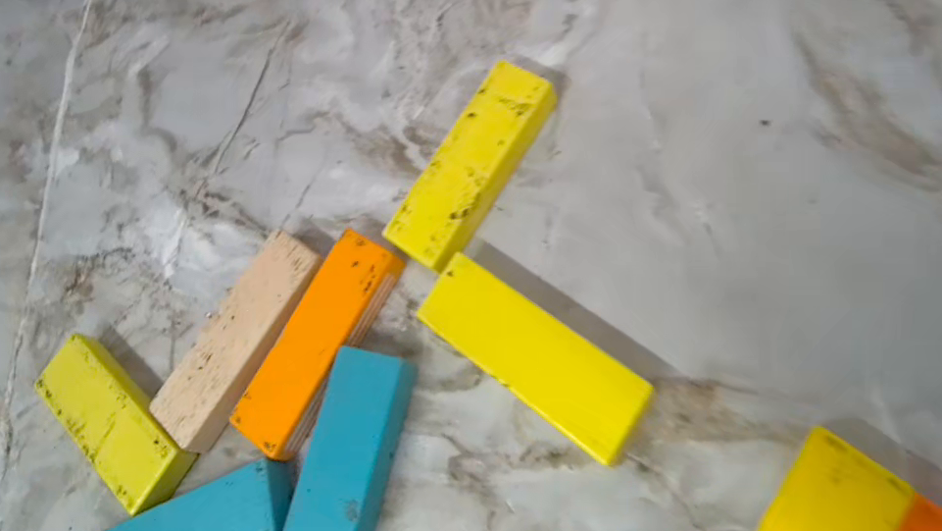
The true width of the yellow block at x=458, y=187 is 3.2 centimetres.
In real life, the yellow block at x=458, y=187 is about 8.8 centimetres long.
